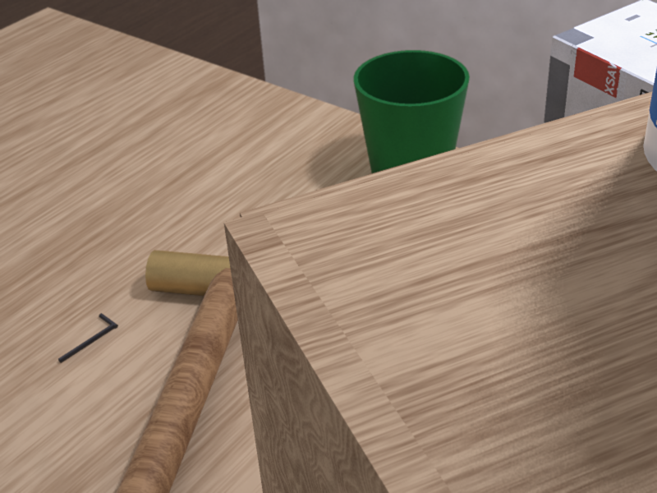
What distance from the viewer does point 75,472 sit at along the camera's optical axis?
0.533 m

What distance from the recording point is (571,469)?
248 millimetres

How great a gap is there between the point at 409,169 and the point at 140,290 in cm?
33.5

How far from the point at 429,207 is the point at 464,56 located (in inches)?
32.56

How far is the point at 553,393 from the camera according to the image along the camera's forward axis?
0.269 m

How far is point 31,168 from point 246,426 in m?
0.333

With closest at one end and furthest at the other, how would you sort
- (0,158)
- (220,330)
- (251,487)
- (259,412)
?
1. (259,412)
2. (251,487)
3. (220,330)
4. (0,158)

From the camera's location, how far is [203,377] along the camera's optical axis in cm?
55.5

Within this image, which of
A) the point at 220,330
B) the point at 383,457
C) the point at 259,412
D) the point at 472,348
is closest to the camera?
the point at 383,457

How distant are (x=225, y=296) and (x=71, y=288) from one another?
120 millimetres

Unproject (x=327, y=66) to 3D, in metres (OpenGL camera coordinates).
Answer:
(-0.002, 0.233, -1.276)

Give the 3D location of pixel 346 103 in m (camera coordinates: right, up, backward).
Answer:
(0.024, 0.187, -1.289)

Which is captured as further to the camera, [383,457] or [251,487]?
[251,487]

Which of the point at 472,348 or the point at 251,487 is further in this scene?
the point at 251,487

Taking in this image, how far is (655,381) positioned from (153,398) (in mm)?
362

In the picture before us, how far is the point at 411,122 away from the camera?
2.164 ft

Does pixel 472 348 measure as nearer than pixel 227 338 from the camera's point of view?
Yes

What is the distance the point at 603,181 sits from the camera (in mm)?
346

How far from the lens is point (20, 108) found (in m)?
0.851

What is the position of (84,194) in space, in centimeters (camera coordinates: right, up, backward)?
(-18.3, 3.9, -74.2)

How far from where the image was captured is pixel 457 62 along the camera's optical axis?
0.693 metres

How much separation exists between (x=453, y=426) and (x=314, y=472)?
0.238 ft

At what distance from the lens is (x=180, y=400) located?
0.537m
